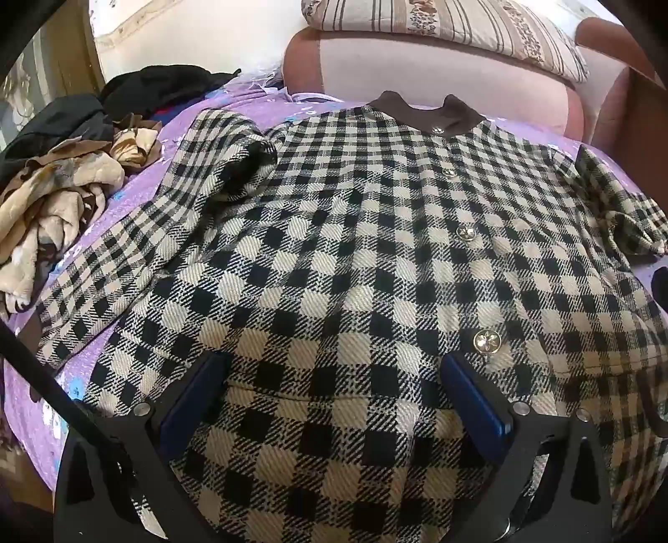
Depth of the surface at (332, 301) from the viewer?
about 5.7 inches
From where this photo was taken, how far away is the surface at (462, 124)?
about 11.1 inches
How far does the camera sit from the surface at (333, 383)?
about 4.2 inches
